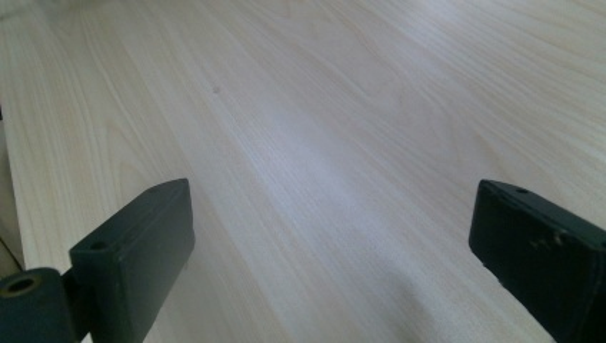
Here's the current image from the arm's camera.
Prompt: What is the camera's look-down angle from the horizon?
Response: 59 deg.

